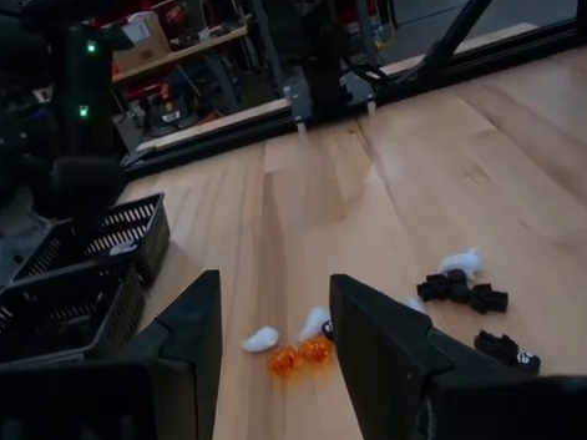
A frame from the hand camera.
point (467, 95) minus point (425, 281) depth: 245 millimetres
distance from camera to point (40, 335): 377 millimetres
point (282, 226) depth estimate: 420 millimetres
